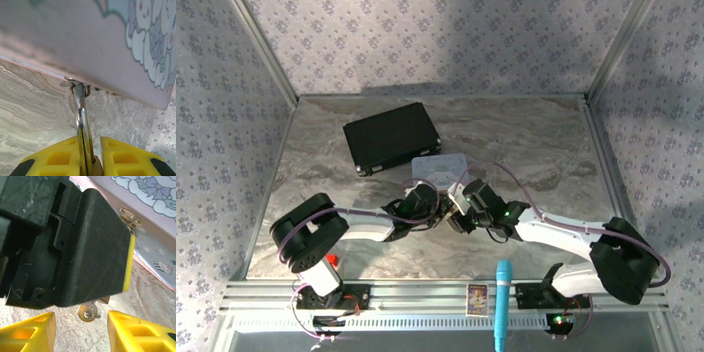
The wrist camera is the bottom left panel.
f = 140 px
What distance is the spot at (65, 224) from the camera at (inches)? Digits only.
2.6

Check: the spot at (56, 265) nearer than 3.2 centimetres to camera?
No

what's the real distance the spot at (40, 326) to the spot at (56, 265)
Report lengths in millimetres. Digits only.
32

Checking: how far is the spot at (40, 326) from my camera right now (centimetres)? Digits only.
6.9

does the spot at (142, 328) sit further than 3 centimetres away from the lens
Yes

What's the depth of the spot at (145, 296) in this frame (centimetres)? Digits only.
15.9

